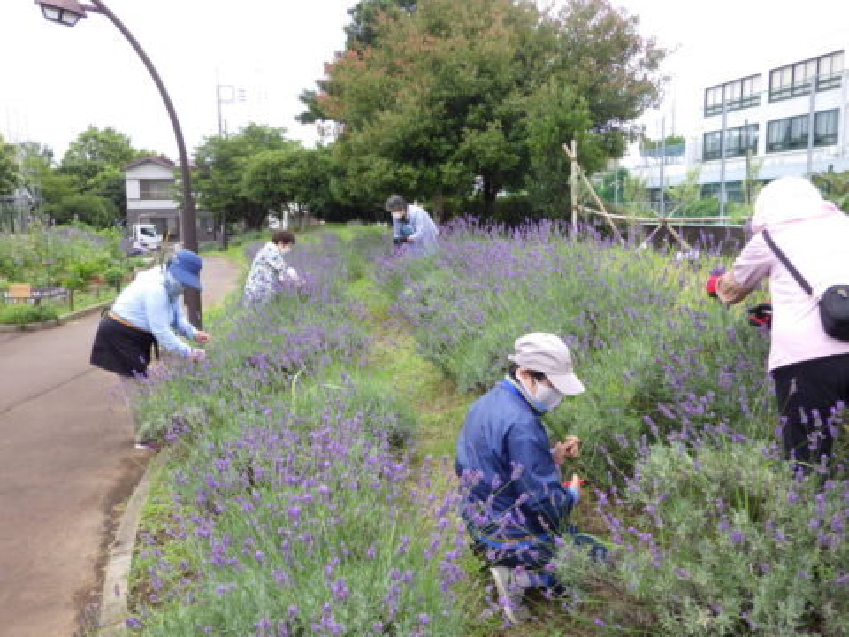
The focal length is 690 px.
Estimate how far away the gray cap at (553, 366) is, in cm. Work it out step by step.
Endpoints: (514, 342), (585, 388)
Real span ≈ 29.2 cm
Span in the image = √((585 − 514)² + (388 − 342)²) = 85 px
Distance = focal length × real span ÷ span in the image = 690 × 29.2 ÷ 85 = 237.0 cm
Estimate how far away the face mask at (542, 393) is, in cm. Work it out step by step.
Endpoints: (517, 375), (553, 408)
Real span ≈ 16.9 cm
Span in the image = √((553 − 517)² + (408 − 375)²) = 49 px
Distance = focal length × real span ÷ span in the image = 690 × 16.9 ÷ 49 = 238.0 cm
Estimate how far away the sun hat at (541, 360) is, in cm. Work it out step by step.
Endpoints: (514, 341), (585, 387)
Real span ≈ 28.9 cm
Span in the image = √((585 − 514)² + (387 − 341)²) = 85 px
Distance = focal length × real span ÷ span in the image = 690 × 28.9 ÷ 85 = 234.6 cm
